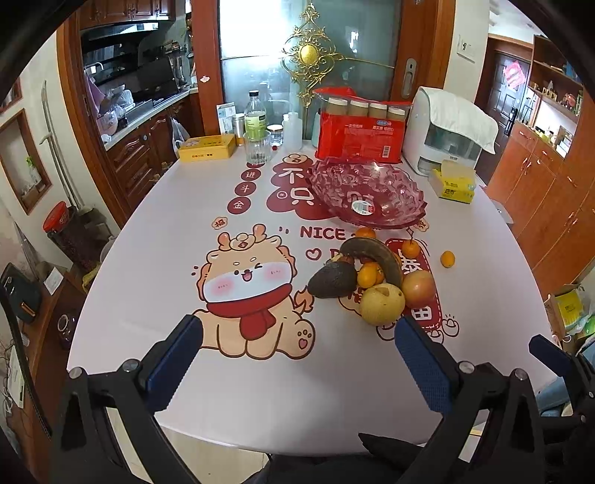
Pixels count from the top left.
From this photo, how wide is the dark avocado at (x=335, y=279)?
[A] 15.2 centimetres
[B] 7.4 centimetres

[B]

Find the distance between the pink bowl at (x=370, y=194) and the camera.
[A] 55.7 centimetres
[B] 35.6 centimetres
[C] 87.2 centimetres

[A]

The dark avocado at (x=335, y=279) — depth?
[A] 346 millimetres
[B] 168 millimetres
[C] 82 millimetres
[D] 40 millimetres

[A]

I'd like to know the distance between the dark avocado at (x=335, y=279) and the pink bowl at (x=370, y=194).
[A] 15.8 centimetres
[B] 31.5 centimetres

[B]

